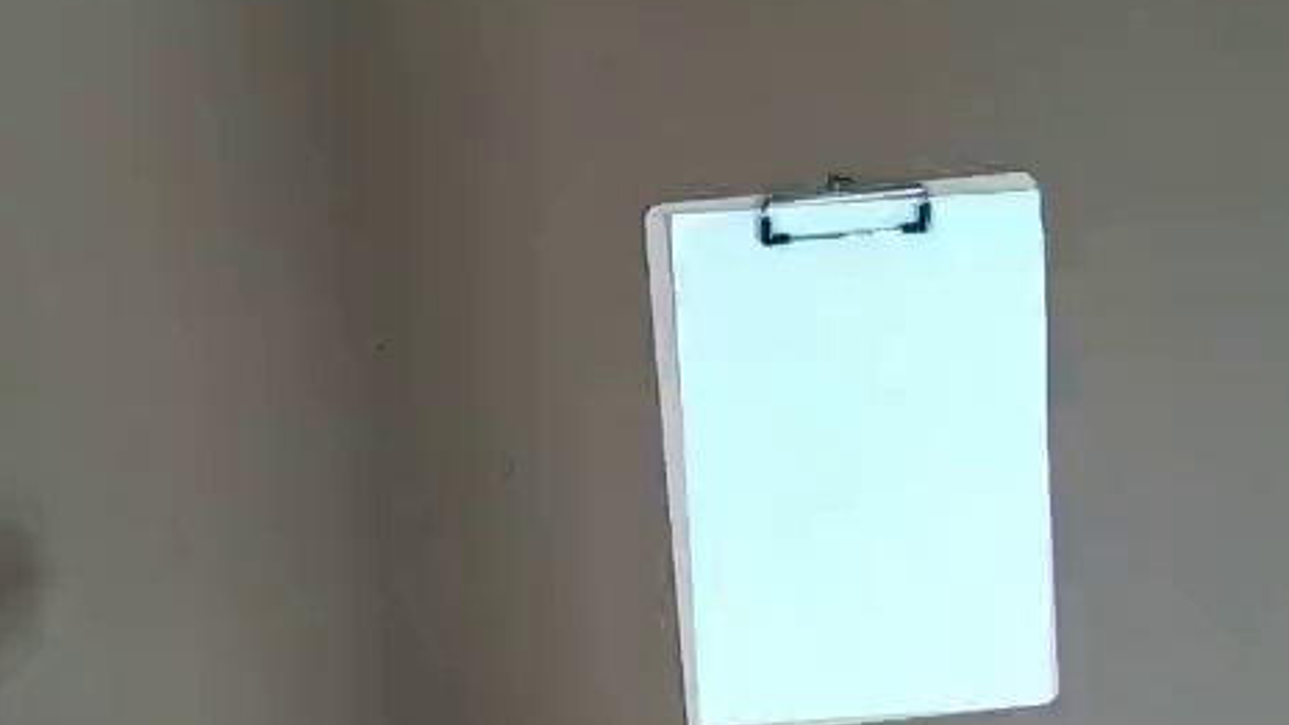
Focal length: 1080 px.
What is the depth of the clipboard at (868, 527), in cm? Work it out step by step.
Actual size ≈ 31.3 cm
Edge pixels: (840, 178), (884, 720)
Size in the image = √((884 - 840)² + (720 - 178)²) = 544 px
Depth = focal length × actual size / size in the image = 1080 × 31.3 / 544 = 62.1 cm
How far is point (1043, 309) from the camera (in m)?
0.60
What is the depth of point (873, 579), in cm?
62.0
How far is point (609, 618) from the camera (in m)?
0.62
